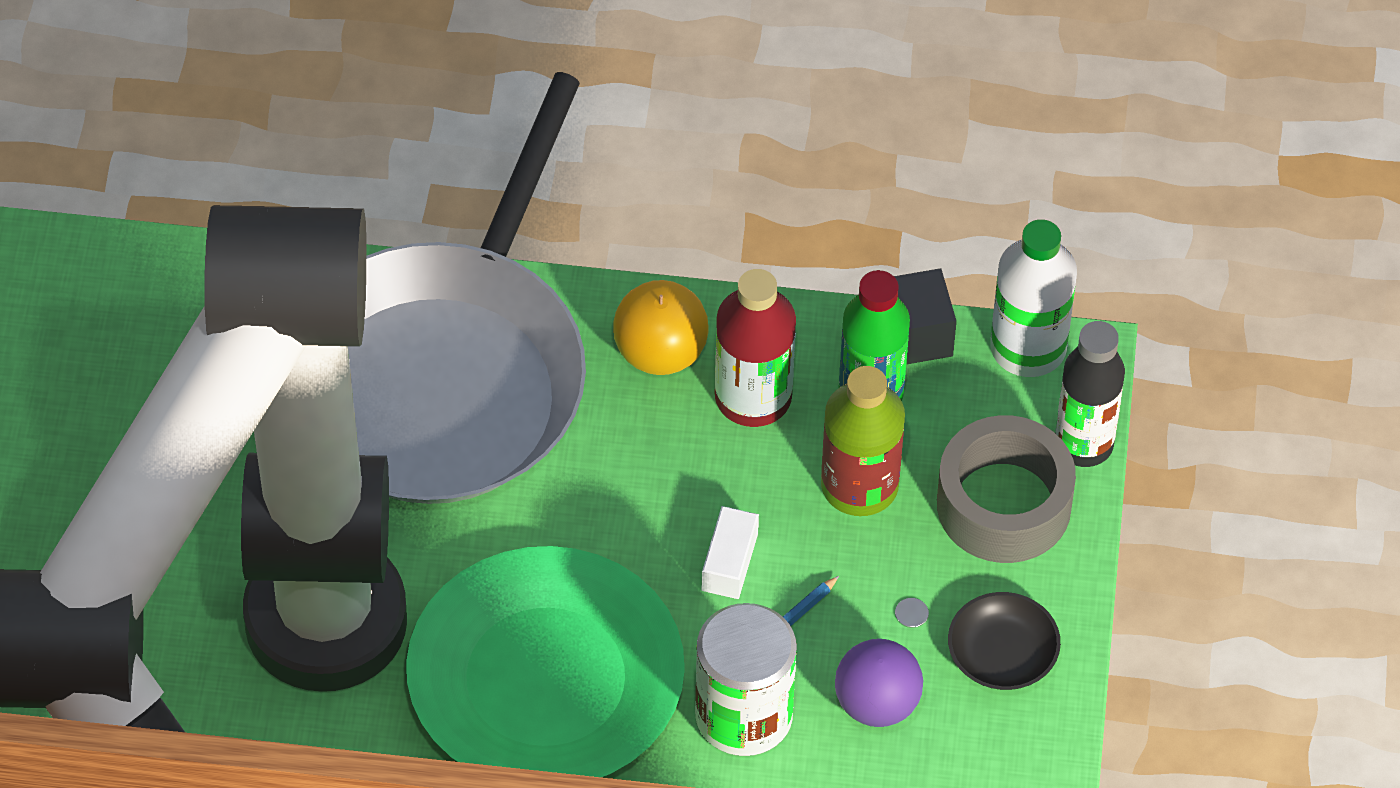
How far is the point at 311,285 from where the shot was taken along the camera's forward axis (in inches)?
134.58

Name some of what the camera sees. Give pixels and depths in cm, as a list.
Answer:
- plate [545, 663]: 389.0 cm

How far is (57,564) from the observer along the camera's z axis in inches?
136.80

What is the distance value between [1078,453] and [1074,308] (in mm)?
1035

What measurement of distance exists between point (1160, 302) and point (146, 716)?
1.76 m

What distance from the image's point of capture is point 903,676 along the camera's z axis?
382.2cm

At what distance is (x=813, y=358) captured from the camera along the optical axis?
404.7 centimetres

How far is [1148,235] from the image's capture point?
5.05 meters

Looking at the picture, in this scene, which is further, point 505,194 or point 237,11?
point 237,11

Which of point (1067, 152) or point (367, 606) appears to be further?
point (1067, 152)

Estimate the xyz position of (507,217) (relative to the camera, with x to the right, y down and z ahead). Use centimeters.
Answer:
(-15.3, -14.0, 405.6)

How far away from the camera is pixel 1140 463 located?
4.91m

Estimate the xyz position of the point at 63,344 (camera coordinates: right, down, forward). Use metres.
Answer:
(-0.505, -0.039, 4.046)

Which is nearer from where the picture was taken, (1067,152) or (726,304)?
(726,304)

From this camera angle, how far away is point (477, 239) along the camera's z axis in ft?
16.54

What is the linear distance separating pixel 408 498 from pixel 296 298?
0.52 m

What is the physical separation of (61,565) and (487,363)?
64.0cm

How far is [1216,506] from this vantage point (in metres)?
4.88
